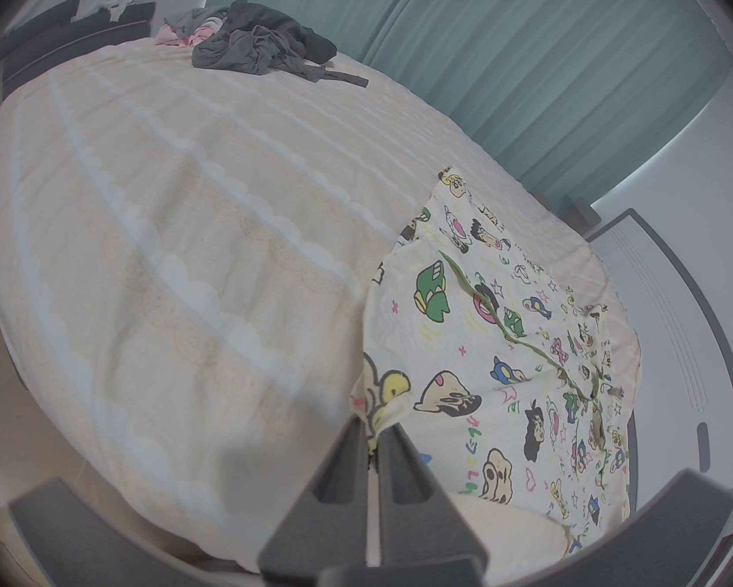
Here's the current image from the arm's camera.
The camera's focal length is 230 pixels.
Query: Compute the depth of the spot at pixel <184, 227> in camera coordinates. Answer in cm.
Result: 11.7 centimeters
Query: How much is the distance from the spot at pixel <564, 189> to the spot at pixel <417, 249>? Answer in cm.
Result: 179.6 centimeters
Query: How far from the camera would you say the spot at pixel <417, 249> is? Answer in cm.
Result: 18.5 centimeters
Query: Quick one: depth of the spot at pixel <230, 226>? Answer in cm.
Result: 13.4 centimeters
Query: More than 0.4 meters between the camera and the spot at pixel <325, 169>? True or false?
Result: false
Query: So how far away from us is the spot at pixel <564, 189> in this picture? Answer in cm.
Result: 117.6 centimeters
